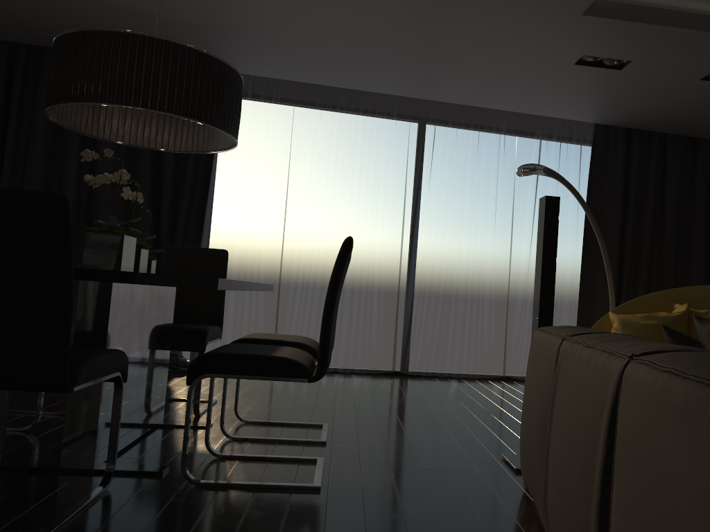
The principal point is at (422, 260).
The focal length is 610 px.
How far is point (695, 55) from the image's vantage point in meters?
4.09

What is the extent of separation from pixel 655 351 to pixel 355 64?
13.1 feet

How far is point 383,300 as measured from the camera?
5.73 metres

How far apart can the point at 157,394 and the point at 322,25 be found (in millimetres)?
2540

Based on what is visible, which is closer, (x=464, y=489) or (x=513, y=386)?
(x=464, y=489)

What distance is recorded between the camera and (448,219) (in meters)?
5.90

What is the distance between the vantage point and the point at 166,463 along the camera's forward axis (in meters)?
2.48

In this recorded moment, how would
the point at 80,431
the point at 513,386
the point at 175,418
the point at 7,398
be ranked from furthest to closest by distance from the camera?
1. the point at 513,386
2. the point at 175,418
3. the point at 80,431
4. the point at 7,398

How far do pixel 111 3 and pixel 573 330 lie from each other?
3.66 meters

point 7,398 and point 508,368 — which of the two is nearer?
point 7,398

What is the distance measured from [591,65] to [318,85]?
99.7 inches

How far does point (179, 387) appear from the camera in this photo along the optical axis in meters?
4.26

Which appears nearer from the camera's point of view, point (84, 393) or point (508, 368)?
point (84, 393)

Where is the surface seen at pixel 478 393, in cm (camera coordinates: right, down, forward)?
(46, 109, 501)

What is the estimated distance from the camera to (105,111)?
8.29ft

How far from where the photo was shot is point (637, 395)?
108cm

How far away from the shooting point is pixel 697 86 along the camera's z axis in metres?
4.65

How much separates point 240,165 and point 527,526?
429 centimetres

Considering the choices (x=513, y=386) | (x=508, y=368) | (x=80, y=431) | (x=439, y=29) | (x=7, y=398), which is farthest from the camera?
(x=508, y=368)

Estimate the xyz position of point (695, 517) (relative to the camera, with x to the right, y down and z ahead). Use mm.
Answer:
(342, 322, 763)

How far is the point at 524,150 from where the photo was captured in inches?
240

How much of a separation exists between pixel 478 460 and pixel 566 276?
3585 millimetres

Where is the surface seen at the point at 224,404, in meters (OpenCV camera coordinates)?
(-0.95, 0.69, 2.92)
